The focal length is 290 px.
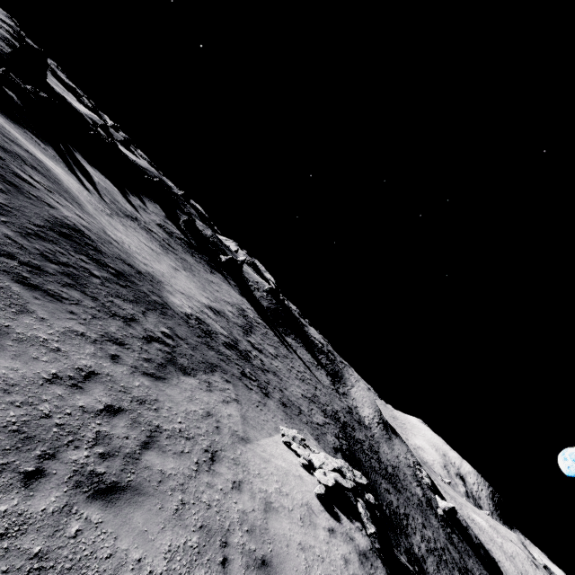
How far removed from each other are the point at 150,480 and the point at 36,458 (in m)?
2.28

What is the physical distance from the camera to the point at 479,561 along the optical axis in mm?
45406

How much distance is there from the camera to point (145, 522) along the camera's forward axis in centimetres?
538

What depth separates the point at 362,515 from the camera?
11500 mm

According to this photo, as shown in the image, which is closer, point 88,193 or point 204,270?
point 88,193

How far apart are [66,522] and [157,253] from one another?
81.9 ft

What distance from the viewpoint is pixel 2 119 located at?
18.9 m

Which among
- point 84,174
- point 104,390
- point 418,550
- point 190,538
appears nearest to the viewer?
point 190,538

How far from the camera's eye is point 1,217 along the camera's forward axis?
8781 millimetres

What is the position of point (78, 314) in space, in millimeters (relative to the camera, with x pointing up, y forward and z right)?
(-811, 8508, -6181)

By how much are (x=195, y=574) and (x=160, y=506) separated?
135 cm

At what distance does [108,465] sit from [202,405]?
15.3 ft

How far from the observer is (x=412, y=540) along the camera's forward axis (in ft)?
101

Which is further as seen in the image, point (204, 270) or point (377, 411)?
point (377, 411)

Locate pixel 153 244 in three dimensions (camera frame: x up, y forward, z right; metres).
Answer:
(4.27, 28.78, -13.45)

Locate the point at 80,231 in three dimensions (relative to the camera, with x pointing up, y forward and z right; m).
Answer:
(2.40, 12.30, -8.86)

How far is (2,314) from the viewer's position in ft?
20.9

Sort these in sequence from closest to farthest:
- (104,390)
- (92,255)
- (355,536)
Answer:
(104,390) < (355,536) < (92,255)

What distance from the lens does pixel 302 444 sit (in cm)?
1448

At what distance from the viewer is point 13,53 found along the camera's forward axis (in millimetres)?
34500

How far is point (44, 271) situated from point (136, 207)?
109 ft

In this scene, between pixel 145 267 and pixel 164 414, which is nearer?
pixel 164 414

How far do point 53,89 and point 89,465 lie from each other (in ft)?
174
